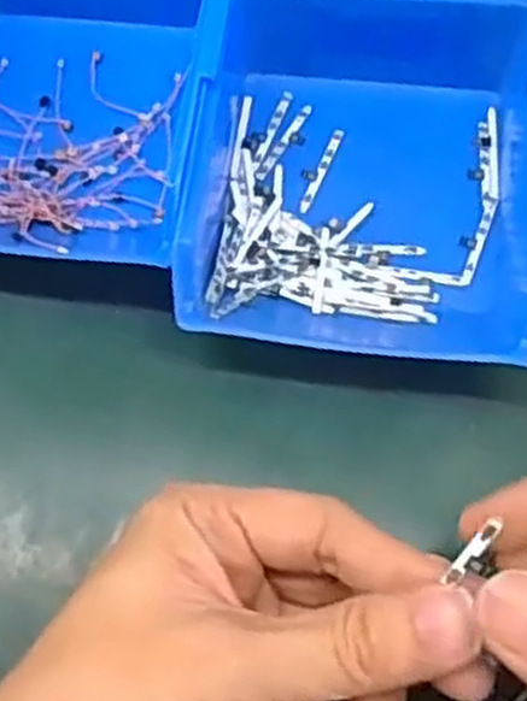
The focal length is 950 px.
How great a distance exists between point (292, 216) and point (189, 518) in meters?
0.150

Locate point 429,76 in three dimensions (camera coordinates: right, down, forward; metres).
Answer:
(0.069, -0.113, 0.385)

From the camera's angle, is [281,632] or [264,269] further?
[264,269]

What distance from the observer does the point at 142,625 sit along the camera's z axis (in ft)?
0.780

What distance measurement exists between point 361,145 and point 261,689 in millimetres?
224

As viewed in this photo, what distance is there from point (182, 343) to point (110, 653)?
0.444ft

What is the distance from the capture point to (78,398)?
0.349 m

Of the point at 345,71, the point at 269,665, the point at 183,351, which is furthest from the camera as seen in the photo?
the point at 345,71

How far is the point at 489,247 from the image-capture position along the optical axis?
1.197 feet

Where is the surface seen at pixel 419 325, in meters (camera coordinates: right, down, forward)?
(0.056, -0.010, 0.347)

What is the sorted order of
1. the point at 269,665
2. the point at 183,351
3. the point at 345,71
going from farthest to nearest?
the point at 345,71, the point at 183,351, the point at 269,665

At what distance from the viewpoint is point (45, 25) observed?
1.331 ft

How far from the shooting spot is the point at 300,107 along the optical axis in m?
0.386

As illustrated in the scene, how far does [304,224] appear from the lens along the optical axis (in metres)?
0.369

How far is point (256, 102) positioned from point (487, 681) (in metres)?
0.239

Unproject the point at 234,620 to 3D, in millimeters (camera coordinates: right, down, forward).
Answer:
(-7, 64, 236)

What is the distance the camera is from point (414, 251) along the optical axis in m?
0.365

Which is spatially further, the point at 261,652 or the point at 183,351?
the point at 183,351

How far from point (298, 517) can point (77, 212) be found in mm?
167

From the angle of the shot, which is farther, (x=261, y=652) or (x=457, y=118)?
(x=457, y=118)

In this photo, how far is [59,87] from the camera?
15.42 inches

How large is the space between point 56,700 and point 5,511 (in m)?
0.116

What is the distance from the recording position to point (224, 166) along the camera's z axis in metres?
0.377
